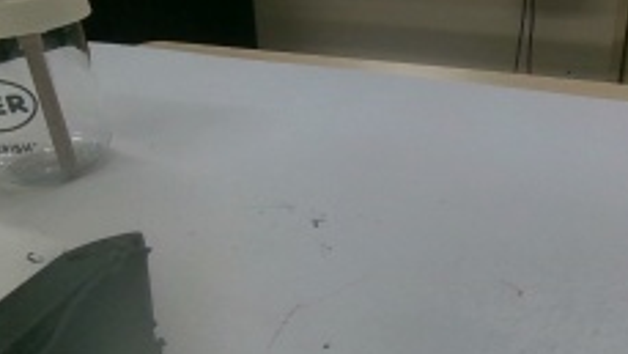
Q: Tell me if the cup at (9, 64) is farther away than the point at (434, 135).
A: Nope.
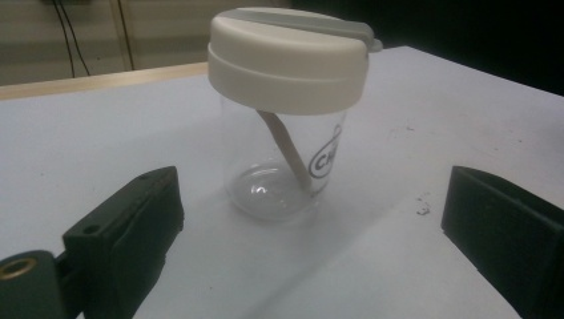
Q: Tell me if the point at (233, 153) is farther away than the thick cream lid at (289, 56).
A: Yep.
